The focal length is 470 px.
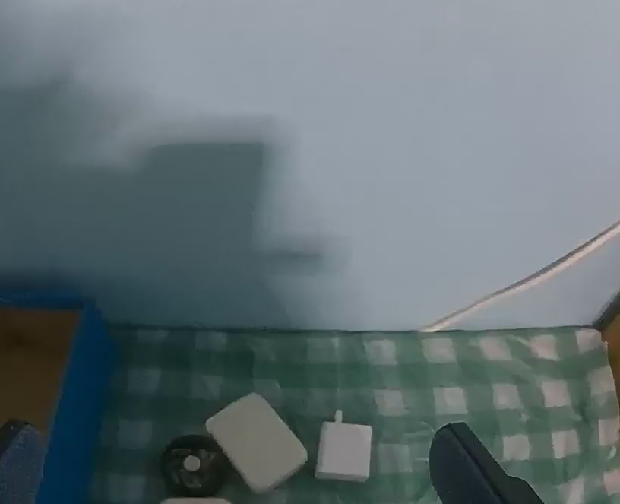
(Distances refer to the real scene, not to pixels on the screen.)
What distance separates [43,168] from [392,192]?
0.28 m

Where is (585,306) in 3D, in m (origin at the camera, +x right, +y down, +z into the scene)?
(0.329, 0.055, 0.488)

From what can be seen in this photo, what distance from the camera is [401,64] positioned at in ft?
0.91

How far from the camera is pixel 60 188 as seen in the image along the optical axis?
1.141 feet

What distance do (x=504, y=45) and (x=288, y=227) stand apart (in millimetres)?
225

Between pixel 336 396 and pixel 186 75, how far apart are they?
1.104ft

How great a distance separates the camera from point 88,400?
1.304 ft

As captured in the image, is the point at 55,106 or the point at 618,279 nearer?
the point at 55,106

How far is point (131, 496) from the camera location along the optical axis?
38.5 centimetres

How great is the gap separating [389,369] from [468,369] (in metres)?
0.09

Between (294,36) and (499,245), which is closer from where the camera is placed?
(294,36)

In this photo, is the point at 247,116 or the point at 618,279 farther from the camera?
the point at 618,279

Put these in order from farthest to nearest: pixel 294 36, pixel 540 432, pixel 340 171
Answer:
pixel 540 432 → pixel 340 171 → pixel 294 36

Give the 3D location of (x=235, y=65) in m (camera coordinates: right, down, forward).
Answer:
(-0.043, -0.117, 0.277)

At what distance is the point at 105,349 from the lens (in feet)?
1.45

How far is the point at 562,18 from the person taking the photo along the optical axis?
243 mm

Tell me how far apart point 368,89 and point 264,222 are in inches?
5.82

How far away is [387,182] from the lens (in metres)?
0.36

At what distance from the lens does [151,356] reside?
487 millimetres

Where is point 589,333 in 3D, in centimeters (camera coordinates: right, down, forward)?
(35.3, 9.0, 51.0)

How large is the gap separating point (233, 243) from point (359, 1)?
0.24 m

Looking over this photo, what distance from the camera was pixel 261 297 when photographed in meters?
0.47

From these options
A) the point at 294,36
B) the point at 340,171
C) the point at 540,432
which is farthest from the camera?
the point at 540,432
